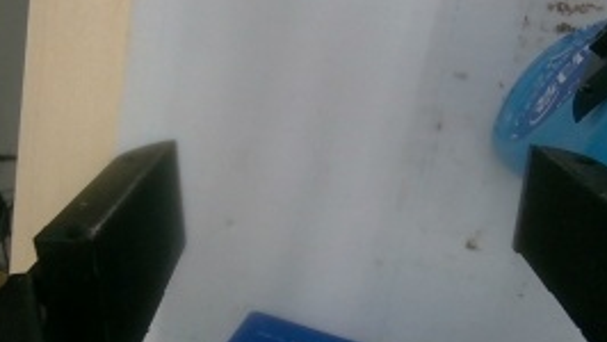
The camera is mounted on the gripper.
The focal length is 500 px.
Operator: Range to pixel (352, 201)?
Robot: 31 cm
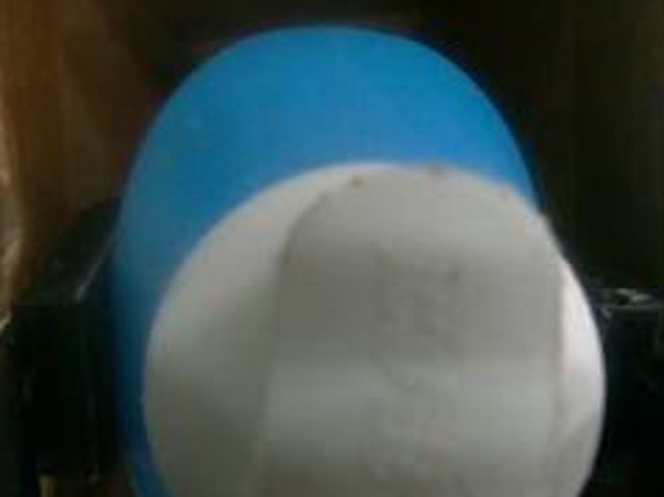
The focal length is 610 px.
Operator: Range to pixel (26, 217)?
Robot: 8 cm
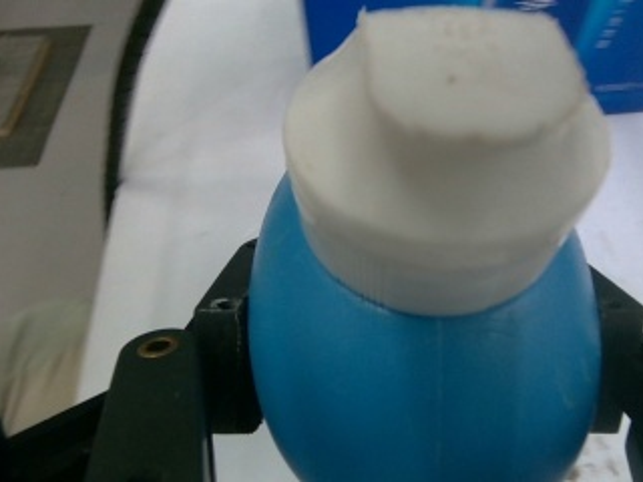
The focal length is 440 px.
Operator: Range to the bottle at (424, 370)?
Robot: 6 cm
